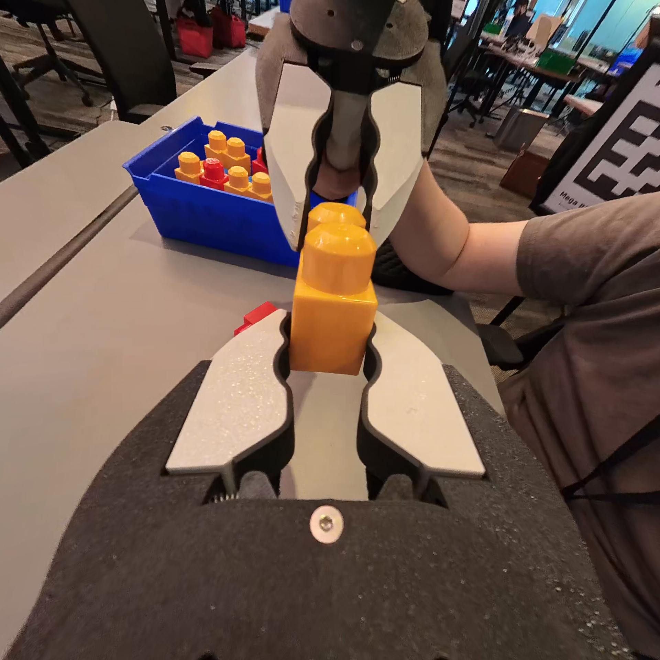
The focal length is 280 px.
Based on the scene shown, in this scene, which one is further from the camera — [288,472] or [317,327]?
[288,472]

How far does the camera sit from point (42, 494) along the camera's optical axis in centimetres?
21.8

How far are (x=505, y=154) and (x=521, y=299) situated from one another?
3.573 metres

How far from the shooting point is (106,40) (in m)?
0.875

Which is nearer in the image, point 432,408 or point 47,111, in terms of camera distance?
point 432,408

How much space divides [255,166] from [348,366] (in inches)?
18.06

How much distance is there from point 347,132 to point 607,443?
0.386 meters

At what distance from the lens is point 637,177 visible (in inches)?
21.39

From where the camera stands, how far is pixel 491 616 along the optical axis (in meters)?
0.040

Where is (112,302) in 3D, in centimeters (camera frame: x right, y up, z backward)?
(-26.3, 3.3, -33.5)

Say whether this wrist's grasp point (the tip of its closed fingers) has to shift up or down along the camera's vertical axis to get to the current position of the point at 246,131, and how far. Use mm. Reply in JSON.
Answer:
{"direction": "up", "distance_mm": 324}

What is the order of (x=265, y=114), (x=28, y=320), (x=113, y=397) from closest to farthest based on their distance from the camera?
(x=265, y=114) → (x=113, y=397) → (x=28, y=320)

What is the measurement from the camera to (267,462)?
0.230 ft

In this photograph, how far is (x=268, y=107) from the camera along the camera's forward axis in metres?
0.134

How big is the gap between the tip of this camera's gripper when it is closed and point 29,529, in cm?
27.7

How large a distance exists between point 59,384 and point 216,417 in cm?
30.5

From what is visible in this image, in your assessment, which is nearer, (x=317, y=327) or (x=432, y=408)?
(x=432, y=408)

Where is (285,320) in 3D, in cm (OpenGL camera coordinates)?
(-1.9, 0.4, -11.7)

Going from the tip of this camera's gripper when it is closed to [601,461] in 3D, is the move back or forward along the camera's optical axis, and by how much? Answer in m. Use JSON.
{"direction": "forward", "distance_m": 0.147}

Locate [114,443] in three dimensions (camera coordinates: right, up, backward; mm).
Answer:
(-193, -102, -248)

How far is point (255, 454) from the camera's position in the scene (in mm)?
65

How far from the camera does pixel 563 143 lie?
125.0cm

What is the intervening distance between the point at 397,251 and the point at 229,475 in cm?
38.4

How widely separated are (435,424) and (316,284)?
6.0 cm

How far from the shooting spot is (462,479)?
62 millimetres

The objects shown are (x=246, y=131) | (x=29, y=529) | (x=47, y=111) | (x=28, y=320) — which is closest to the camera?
(x=29, y=529)

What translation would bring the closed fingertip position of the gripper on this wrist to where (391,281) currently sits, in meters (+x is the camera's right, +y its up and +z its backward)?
(0.098, 0.070, -0.296)
